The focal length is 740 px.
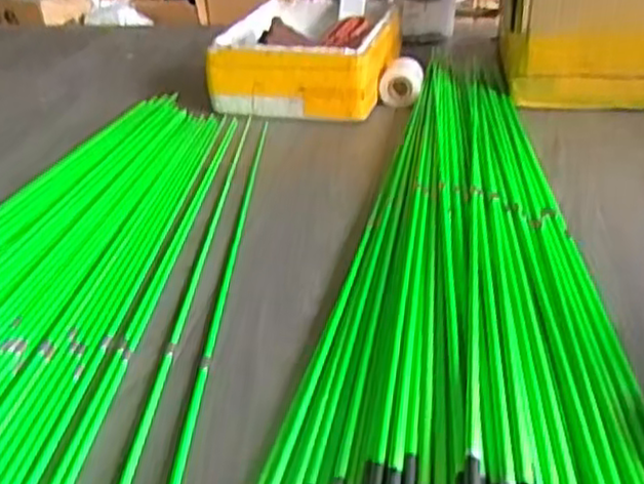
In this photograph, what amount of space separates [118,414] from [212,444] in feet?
0.269

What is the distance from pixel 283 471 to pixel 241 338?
0.507ft

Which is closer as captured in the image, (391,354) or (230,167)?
(391,354)

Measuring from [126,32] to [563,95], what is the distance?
83.1 cm

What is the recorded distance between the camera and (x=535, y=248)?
27.05 inches

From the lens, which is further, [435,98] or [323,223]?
[435,98]

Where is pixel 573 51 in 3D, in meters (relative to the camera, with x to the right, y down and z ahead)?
(0.324, -0.245, 0.969)

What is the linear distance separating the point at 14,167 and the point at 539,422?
795 millimetres

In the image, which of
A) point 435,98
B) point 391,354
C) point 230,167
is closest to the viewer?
point 391,354

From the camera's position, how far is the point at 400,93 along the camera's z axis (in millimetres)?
1046

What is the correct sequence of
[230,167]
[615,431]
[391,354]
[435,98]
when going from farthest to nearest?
1. [435,98]
2. [230,167]
3. [391,354]
4. [615,431]

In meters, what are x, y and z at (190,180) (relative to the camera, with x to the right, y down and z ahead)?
(-0.158, -0.073, 0.889)

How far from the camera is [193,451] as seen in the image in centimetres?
51.7

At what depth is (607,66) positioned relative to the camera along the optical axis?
0.971 metres

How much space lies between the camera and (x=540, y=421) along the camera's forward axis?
48.4cm

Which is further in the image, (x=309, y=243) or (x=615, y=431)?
(x=309, y=243)

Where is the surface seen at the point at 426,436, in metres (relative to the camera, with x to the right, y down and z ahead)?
(0.066, 0.124, 0.477)

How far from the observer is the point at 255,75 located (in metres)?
1.012

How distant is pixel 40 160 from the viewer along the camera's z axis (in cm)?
103.1

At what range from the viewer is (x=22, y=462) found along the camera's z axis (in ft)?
1.686

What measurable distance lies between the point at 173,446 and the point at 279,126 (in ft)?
1.931

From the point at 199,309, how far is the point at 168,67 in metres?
0.709

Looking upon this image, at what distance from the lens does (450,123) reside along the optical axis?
930 mm
